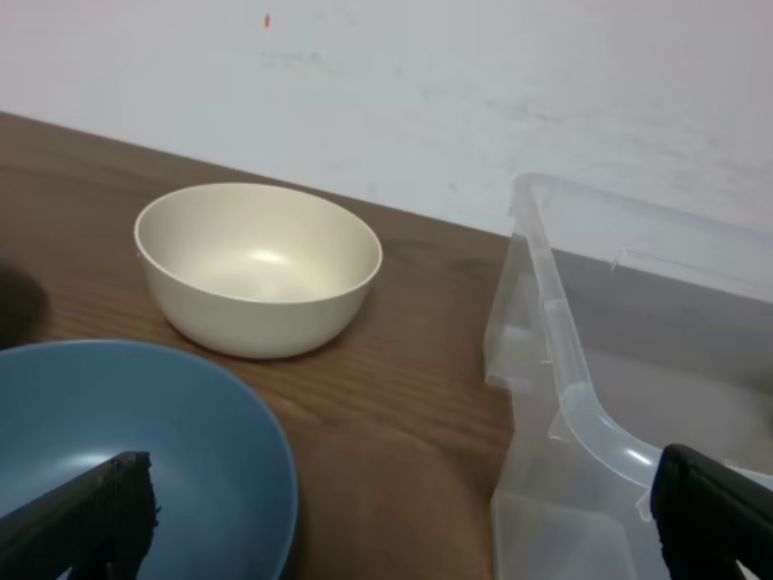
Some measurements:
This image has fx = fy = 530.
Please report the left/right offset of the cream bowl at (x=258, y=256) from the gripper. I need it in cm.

left by 11.3cm

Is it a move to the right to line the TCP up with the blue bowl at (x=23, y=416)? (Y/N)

N

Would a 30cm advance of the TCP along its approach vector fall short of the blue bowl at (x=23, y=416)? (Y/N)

N

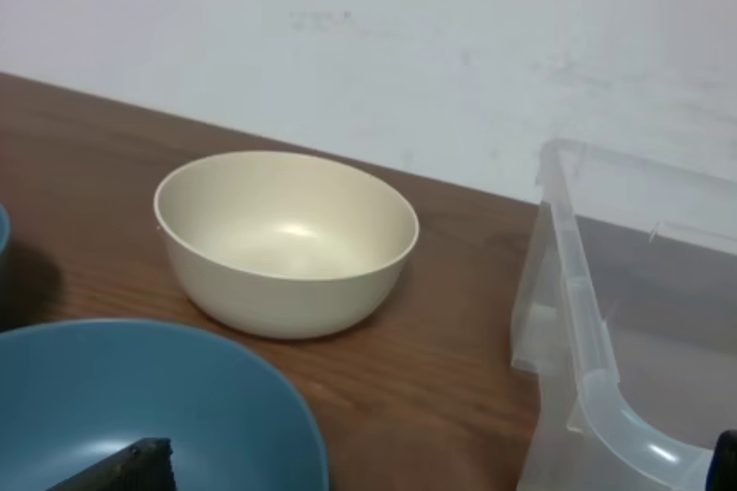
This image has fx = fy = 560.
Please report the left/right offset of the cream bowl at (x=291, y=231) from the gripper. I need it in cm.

left by 10.9cm

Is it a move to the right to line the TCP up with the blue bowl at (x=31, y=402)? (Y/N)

N

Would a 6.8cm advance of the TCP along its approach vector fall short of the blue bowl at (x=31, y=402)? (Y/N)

Y

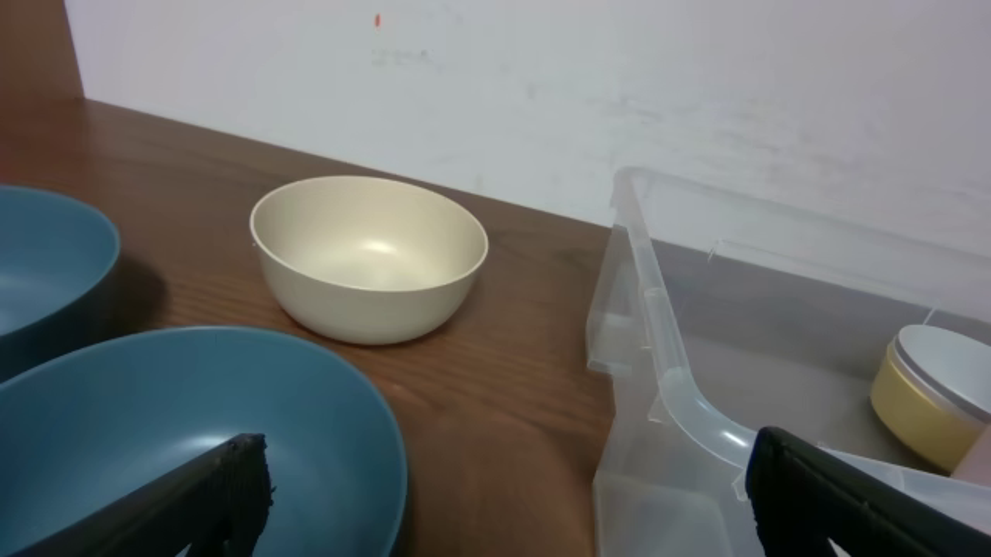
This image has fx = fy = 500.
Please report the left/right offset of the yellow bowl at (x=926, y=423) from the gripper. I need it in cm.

right by 30.1cm

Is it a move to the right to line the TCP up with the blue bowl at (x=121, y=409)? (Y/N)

N

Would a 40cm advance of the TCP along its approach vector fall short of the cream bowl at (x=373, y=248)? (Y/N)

N

